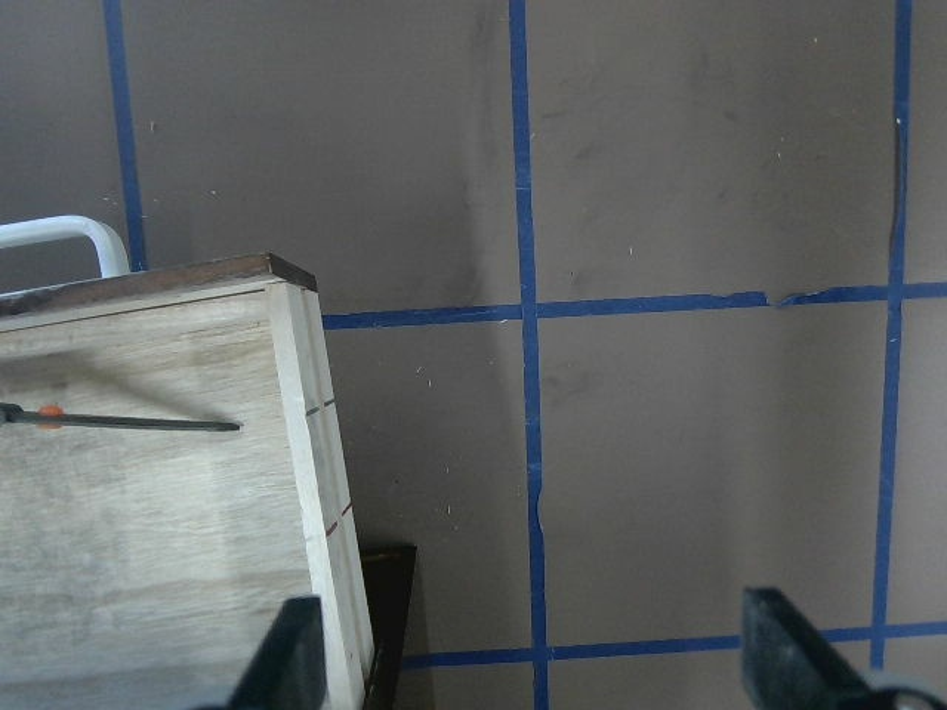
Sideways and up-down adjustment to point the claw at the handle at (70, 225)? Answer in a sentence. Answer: Go 0.188m to the left and 0.100m up.
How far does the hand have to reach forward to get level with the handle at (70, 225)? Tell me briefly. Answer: Approx. 0.144m.
